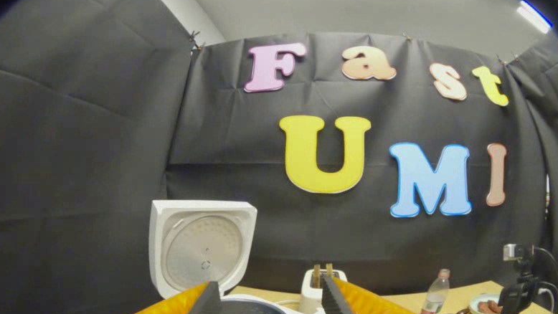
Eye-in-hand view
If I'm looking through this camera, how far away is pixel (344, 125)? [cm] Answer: 87.8 cm.
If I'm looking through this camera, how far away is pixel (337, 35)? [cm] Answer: 106.0 cm.
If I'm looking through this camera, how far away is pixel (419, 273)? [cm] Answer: 67.8 cm.
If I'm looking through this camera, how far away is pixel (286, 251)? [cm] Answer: 81.9 cm.
